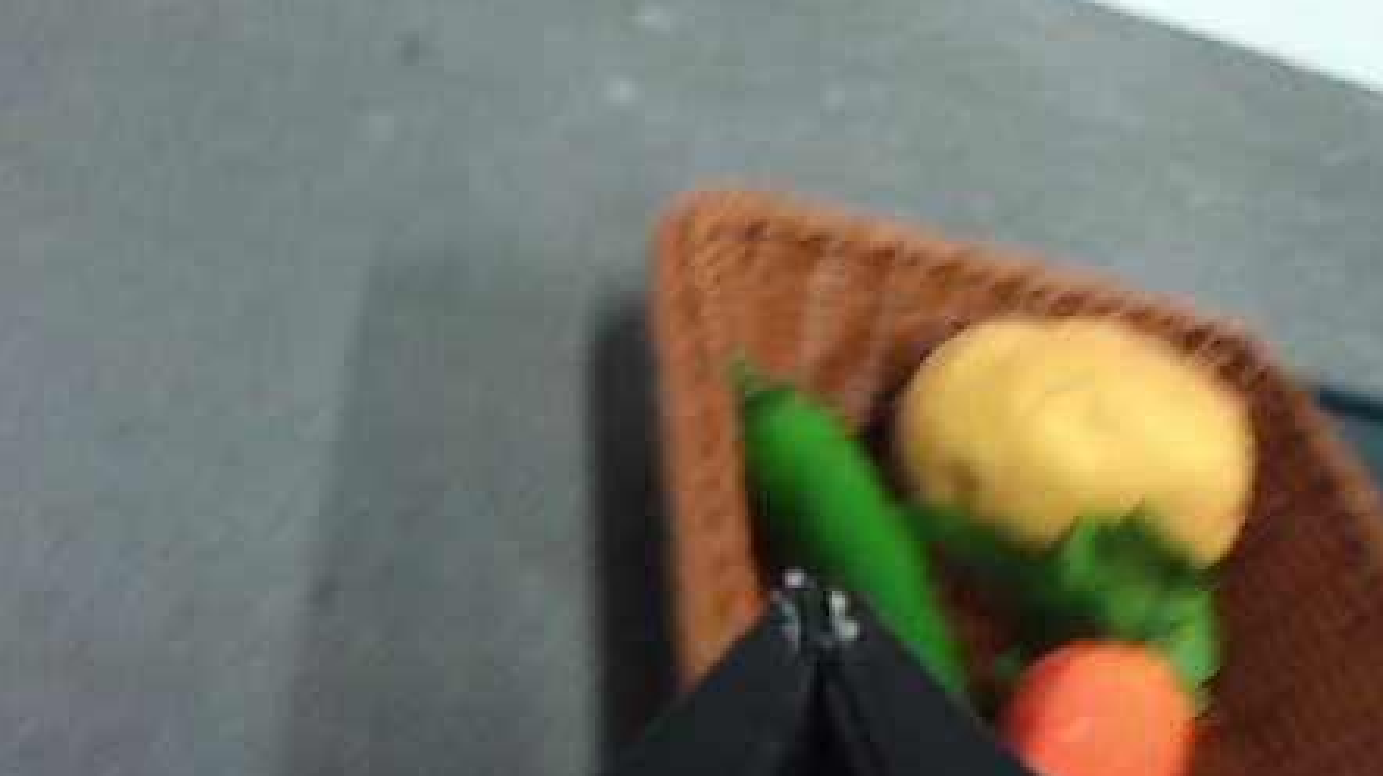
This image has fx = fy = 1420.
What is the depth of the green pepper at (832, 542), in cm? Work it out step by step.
Actual size ≈ 2.7 cm
Edge pixels: (795, 565), (894, 505)
Size in pixels = √((894 − 795)² + (565 − 505)²) = 116 px
Distance from the camera = focal length × actual size / size in pixels = 1420 × 2.7 / 116 = 33.1 cm
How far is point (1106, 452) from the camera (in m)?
0.340
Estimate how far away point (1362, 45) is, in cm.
88.5
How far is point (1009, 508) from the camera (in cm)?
34.6
